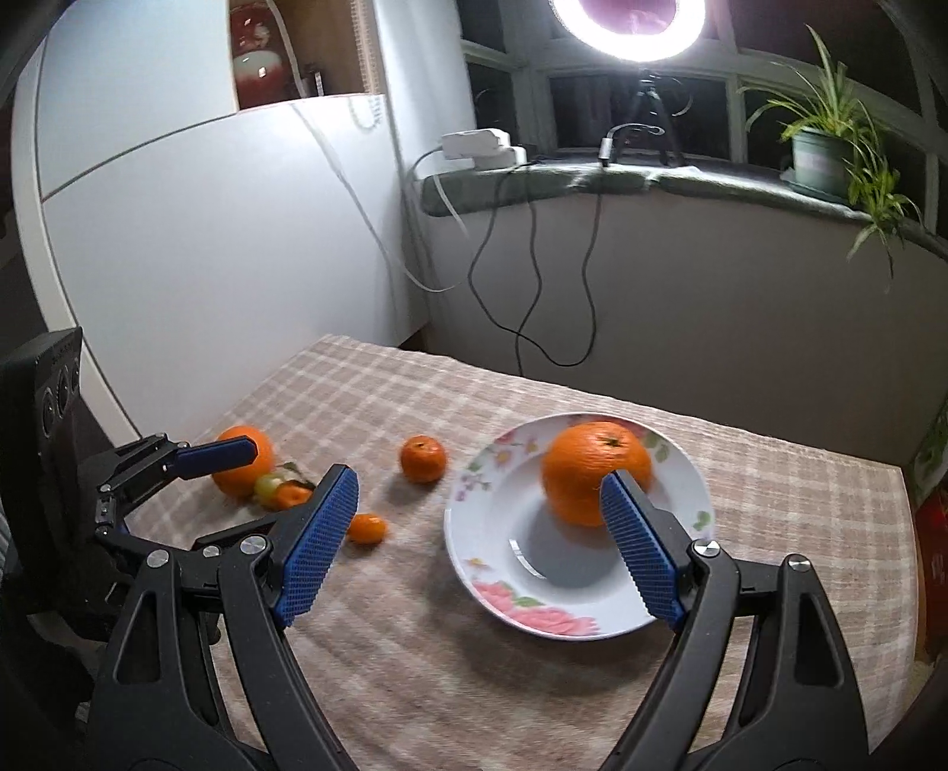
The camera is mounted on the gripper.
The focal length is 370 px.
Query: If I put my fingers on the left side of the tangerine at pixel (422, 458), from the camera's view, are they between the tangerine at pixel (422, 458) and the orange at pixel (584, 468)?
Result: no
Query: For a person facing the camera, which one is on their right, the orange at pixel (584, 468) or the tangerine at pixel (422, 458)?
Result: the tangerine
